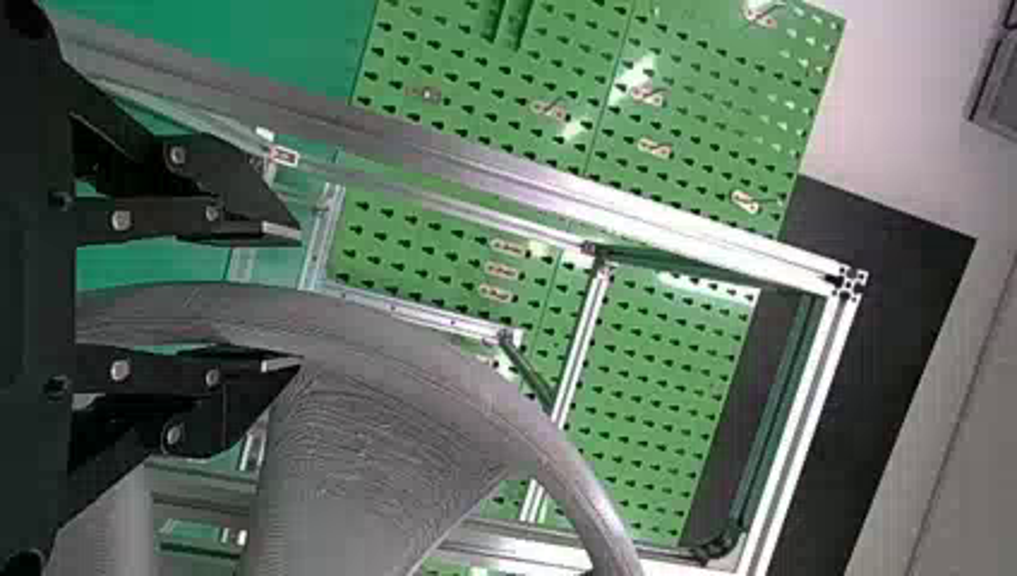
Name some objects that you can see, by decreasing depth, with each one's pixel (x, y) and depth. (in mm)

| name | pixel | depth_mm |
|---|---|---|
| black panel | [917, 267] | 1378 |
| green pegboard | [703, 109] | 1158 |
| aluminum frame | [305, 274] | 991 |
| aluminum frame | [533, 510] | 678 |

